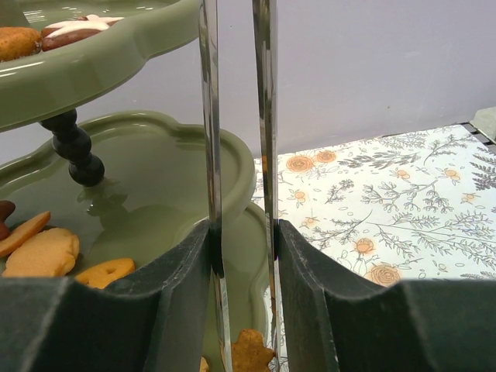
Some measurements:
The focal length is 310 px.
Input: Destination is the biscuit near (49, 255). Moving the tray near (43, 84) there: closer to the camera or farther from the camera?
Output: farther
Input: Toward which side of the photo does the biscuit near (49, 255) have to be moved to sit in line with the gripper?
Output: right
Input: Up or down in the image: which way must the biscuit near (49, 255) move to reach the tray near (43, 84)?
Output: up
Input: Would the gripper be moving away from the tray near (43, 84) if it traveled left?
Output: no
